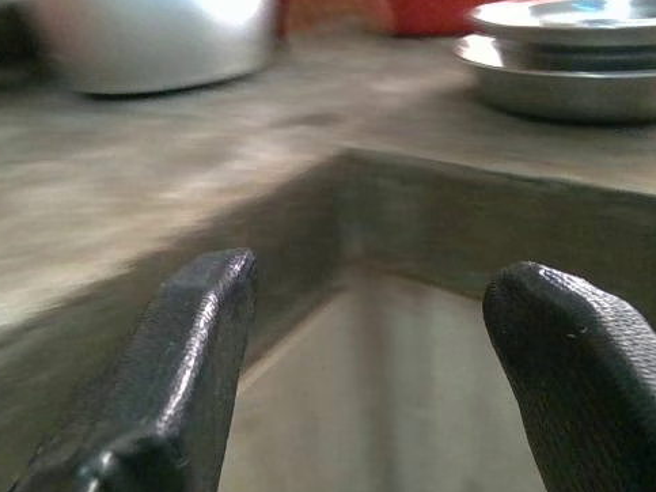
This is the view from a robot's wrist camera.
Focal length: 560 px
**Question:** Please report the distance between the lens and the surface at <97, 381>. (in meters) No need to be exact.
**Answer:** 0.06

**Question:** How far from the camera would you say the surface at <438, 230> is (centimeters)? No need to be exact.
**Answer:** 29

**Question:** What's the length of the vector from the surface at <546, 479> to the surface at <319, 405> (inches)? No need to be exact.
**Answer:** 11

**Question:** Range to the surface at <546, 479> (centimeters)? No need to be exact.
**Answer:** 8

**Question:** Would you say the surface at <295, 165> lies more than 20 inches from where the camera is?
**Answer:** no

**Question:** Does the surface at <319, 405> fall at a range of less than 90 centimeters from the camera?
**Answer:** yes

